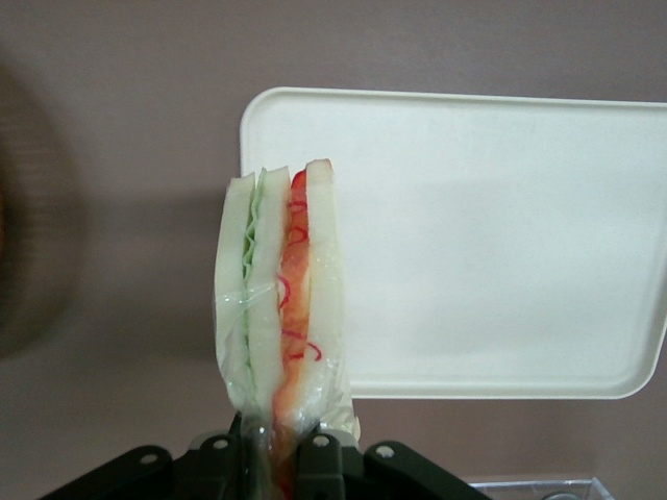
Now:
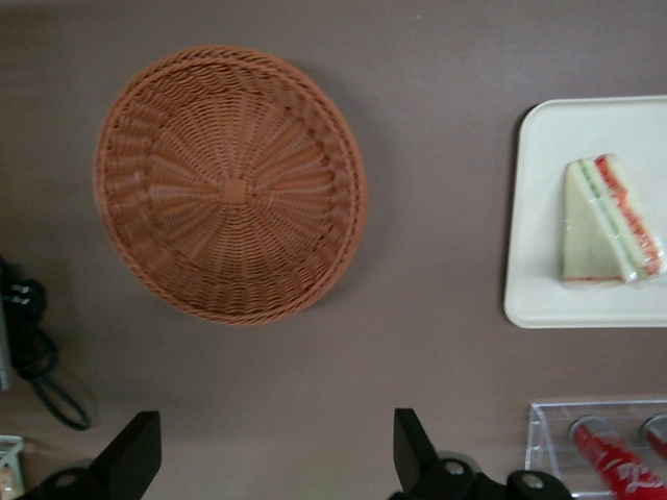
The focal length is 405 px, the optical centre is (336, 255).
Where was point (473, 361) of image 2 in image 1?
hidden
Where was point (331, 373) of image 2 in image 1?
[27, 453]
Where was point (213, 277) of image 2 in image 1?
out of view
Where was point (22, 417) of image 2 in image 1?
out of view
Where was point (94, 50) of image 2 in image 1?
out of view
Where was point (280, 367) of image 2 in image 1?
out of view
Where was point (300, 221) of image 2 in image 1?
out of view
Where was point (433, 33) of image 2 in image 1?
out of view
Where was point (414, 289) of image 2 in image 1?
[127, 343]
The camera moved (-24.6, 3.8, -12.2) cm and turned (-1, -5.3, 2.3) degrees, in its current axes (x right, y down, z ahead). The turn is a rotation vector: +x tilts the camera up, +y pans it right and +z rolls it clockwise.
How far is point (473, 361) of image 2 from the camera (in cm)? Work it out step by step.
Same point in image 1: hidden, so can't triangulate
Depth by eye: about 52.4 cm
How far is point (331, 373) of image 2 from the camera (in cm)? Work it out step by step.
Same point in image 1: (27, 453)
Lens distortion: small
Corrected for the turn = (27, 453) rotated by (1, 5.3, -2.3) degrees = (92, 443)
Disparity in x = 92 - 331 = -239 px
Pixels from centre = 92 - 336 = -244 px
Depth = (focal length * move right - pixels from centre * move ahead) / disparity = (405 * (-24.6) - (-244) * (-12.2)) / (-239) = (-9963 - 2976.8) / (-239) = -12939.8 / (-239) = 54.1 cm
